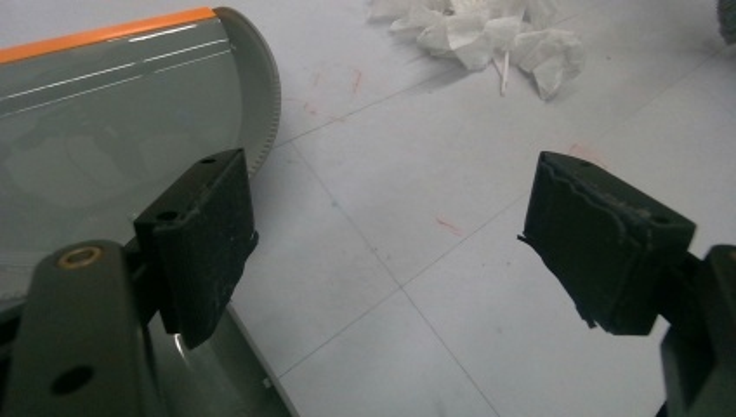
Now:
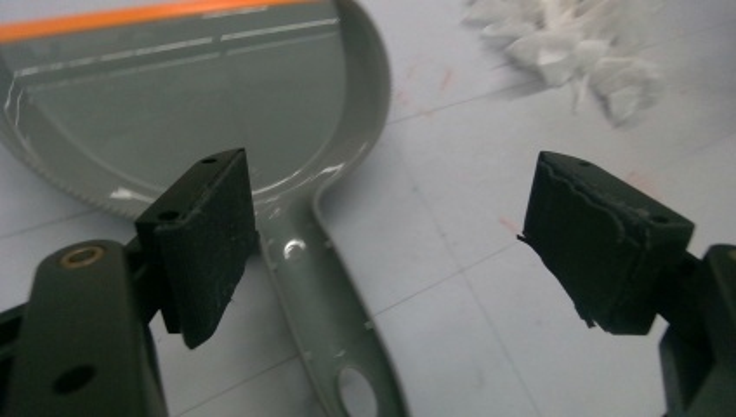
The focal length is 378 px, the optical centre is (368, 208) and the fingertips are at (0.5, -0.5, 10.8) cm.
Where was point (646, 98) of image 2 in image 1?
[570, 66]
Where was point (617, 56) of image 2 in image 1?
[533, 31]
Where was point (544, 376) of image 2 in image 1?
[514, 393]
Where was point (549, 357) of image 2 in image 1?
[517, 369]
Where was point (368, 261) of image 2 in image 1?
[288, 296]
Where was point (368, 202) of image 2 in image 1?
[281, 227]
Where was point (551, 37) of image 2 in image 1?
[459, 20]
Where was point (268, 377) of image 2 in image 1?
out of view
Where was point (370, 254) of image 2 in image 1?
[289, 287]
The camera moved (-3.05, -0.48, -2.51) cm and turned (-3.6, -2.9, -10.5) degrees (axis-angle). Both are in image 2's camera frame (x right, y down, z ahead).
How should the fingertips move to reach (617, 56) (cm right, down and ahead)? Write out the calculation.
In image 1: (533, 31)
Lens distortion: small
Without the rotation = (533, 31) rotated by (3.6, 2.9, 10.5) degrees = (595, 33)
Disparity in y = 33 − 56 = -23 px
Pixels from centre = 33 − 208 = -175 px
Depth = (focal length × move down − pixels from centre × move ahead) ÷ disparity = (378 × (-0.48) − (-175) × (-2.51)) ÷ (-23) = (-181.44 − 439.25) ÷ (-23) = -620.69 ÷ (-23) = 27.0 cm
Right of the camera ≈ 18.0 cm
Down from the camera ≈ -11.0 cm
Offset = (right, down, depth) − fingertips = (18.0, -11.0, 27.0) − (0.5, -0.5, 10.8) = (17.5, -10.5, 16.2) cm
Is that point where the fingertips would close? no
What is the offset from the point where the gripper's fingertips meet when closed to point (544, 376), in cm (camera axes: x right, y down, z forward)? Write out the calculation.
In image 1: (514, 393)
Lens distortion: small
Without the rotation = (514, 393) rotated by (3.6, 2.9, 10.5) degrees = (498, 392)
Disparity in x = 498 − 544 = -46 px
Pixels from centre = 498 − 368 = 130 px
Depth = (focal length × move right − pixels from centre × move ahead) ÷ disparity = (378 × (-3.05) − 130 × (-2.51)) ÷ (-46) = (-1152.9 − (-326.3)) ÷ (-46) = -826.6 ÷ (-46) = 18.0 cm
Right of the camera = (x − centre x) × depth ÷ focal length = (544 − 368) × 18.0 ÷ 378 = 8.4 cm
Down from the camera = (y − centre y) × depth ÷ focal length = (376 − 208) × 18.0 ÷ 378 = 8.0 cm
Offset = (right, down, depth) − fingertips = (8.4, 8.0, 18.0) − (0.5, -0.5, 10.8) = (7.9, 8.5, 7.2) cm
Is that point where the fingertips would close? no
